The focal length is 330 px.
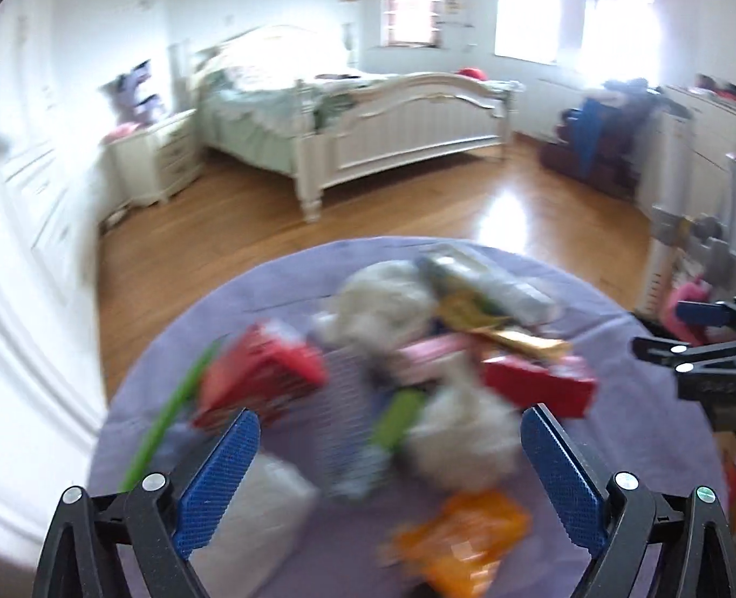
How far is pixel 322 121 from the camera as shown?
1.329 metres

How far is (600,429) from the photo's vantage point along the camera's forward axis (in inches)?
7.68

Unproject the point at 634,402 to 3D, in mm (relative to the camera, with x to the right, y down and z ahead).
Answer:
(226, 84, 206)

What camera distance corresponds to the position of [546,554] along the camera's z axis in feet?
0.447

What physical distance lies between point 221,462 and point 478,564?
14.2 cm

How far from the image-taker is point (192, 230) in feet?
5.340

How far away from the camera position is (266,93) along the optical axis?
5.287 feet

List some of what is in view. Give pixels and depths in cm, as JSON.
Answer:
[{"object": "orange wrapper", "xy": [460, 544], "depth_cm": 13.4}, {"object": "lavender cloth", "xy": [654, 448], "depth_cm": 17.1}, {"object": "gold wrapper", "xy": [519, 340], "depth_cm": 21.5}, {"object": "red box", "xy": [259, 378], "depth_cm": 18.6}]

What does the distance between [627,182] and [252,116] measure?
113.73 inches

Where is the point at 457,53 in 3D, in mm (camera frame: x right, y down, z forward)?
(967, -2856, 2971)

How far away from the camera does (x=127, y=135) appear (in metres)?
1.677

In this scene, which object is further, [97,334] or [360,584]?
[97,334]

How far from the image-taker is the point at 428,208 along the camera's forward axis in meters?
1.669

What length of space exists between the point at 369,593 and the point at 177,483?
14.5 cm

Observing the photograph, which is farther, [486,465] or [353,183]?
[353,183]

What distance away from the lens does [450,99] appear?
1.741m

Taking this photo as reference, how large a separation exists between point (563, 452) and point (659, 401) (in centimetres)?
24.8

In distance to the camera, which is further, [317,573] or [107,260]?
[107,260]
